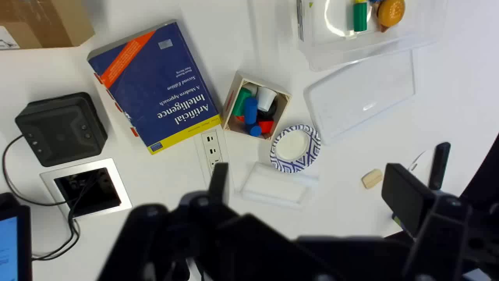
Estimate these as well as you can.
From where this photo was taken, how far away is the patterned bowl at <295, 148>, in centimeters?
Maybe 82.7 centimeters.
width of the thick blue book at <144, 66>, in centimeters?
About 18.6 centimeters across.
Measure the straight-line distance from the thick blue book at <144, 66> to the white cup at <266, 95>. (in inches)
Around 10.3 inches.
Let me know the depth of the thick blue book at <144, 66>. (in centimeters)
Estimated at 57.6 centimeters.
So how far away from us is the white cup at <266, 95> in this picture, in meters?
Looks like 0.651 meters.
